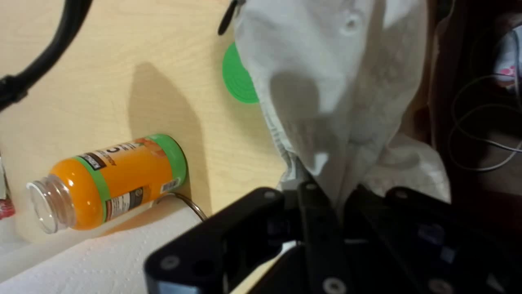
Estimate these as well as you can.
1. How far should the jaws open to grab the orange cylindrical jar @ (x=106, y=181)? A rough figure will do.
About 85 mm, judging by the image.
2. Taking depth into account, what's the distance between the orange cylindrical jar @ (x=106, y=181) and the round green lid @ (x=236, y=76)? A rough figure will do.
193 mm or so.
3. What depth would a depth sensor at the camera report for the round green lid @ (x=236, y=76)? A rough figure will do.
Approximately 331 mm.
